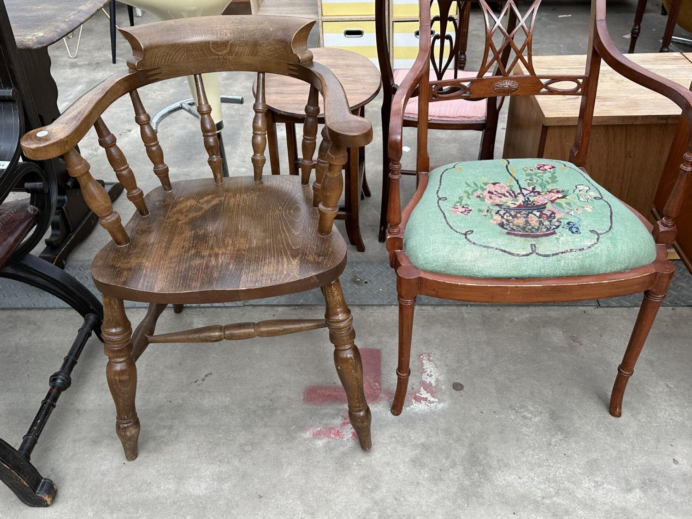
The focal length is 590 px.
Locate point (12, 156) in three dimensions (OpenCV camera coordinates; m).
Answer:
(-0.80, -0.25, 1.41)

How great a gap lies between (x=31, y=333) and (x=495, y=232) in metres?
1.57

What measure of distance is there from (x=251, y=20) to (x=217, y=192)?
1.50 feet

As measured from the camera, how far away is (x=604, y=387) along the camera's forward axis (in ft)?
5.63

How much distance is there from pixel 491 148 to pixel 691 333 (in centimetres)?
89

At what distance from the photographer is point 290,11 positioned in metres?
3.72

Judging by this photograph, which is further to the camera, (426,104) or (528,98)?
(528,98)

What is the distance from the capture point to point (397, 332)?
1940 millimetres

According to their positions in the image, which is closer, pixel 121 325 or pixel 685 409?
pixel 121 325

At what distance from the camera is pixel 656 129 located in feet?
6.32

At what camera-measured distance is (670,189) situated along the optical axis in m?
1.72

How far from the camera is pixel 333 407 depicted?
5.55 ft

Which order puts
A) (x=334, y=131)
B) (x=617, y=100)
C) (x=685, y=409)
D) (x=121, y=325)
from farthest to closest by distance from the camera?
(x=617, y=100) > (x=685, y=409) > (x=121, y=325) > (x=334, y=131)

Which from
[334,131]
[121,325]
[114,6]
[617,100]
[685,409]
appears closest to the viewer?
[334,131]

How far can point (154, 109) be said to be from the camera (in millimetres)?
3474

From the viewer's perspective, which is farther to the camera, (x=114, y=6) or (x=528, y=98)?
(x=114, y=6)

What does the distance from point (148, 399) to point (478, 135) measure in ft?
7.09

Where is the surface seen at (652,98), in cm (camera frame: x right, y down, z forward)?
(103, -54, 196)

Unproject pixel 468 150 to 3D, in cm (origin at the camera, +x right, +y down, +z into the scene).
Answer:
(61, -55, 291)

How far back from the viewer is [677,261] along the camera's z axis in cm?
213

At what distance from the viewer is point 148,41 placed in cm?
141

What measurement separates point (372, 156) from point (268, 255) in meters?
1.70

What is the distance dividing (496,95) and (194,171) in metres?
1.63
